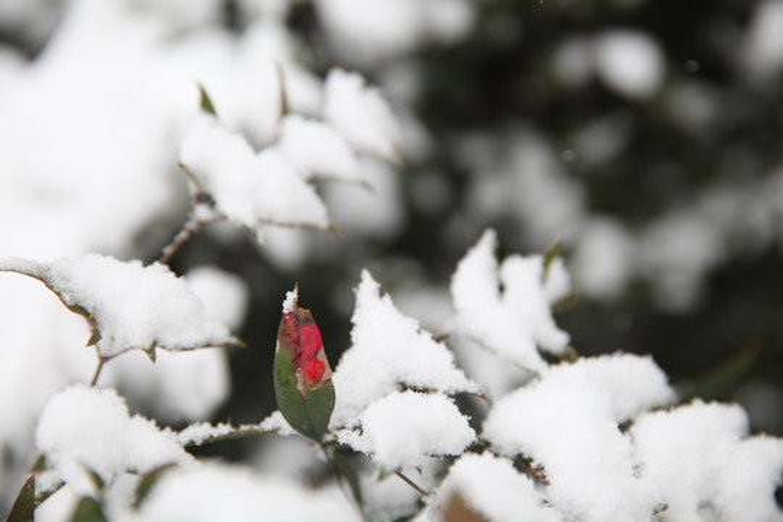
[request] For this image, is the thin twig at pixel (180, 238) less than 40 cm away from the camera?
[reply] yes
[request] For this image, is the surface at (142, 273) less than 60 cm away from the camera?
[reply] yes
[request] For this image, is the surface at (83, 283) less than 10 cm away from the camera?
[reply] no
[request] For this image, is the surface at (150, 312) less than 20 cm away from the camera?
[reply] no
[request] For this image, is the surface at (296, 341) less than 49 cm away from the camera?
[reply] yes
